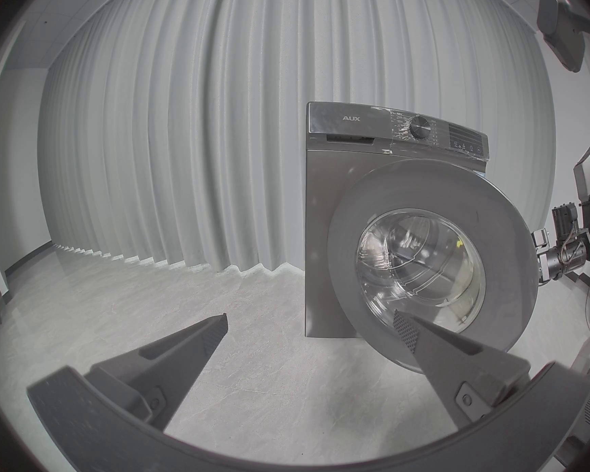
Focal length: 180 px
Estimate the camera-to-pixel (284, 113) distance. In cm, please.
82.1cm
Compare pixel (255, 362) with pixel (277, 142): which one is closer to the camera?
Pixel (255, 362)
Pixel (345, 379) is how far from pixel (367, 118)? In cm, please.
82.5cm
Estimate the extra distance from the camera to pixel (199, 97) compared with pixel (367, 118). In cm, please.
38.2cm
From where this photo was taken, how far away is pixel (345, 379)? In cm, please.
52.1cm
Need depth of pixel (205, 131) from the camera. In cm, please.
84.8cm
